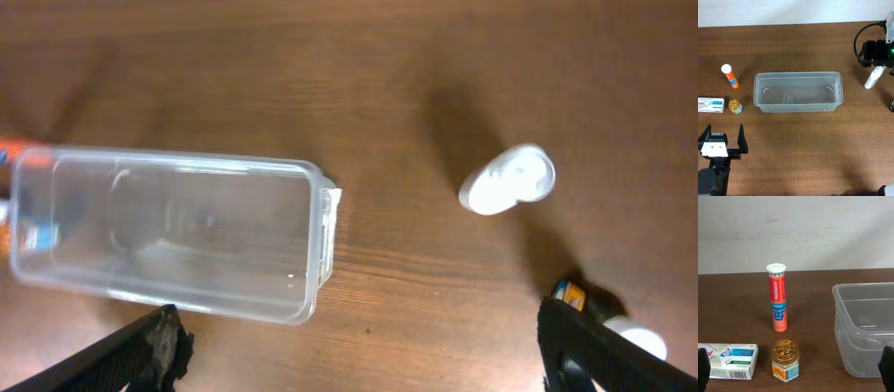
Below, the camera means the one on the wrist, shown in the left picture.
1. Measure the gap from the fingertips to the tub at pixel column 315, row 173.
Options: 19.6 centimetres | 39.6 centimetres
19.6 centimetres
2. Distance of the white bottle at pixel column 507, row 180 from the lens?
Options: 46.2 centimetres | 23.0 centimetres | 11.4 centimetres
23.0 centimetres
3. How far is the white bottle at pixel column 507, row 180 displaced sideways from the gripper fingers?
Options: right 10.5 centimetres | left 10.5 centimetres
right 10.5 centimetres
